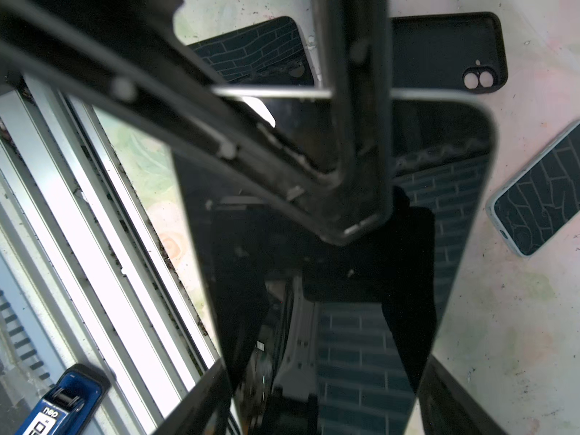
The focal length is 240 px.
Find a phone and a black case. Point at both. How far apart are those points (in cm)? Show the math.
Phone: at (543, 197), depth ≈ 26.5 cm
Black case: at (439, 44), depth ≈ 25.1 cm
Difference across the image ≈ 18.7 cm
Depth difference = 26.5 − 25.1 = 1.4 cm
Straight-line distance = √(difference across the image² + depth difference²) = √(18.7² + 1.4²) = 18.8 cm
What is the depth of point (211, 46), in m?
0.220
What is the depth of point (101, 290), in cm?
22.3
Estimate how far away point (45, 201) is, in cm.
21.6
